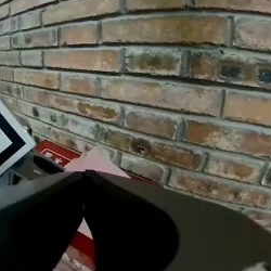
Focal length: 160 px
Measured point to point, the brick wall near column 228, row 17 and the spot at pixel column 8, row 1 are 63.0 cm apart.
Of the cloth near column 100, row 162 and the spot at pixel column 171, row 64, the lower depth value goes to the cloth near column 100, row 162.
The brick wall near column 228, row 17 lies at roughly 21.4 cm from the camera.
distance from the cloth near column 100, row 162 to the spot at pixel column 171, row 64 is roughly 20.3 cm
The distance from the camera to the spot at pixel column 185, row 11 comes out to 22.8 cm.
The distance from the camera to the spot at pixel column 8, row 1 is 31.0 cm.
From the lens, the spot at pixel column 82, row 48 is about 31.6 cm away.
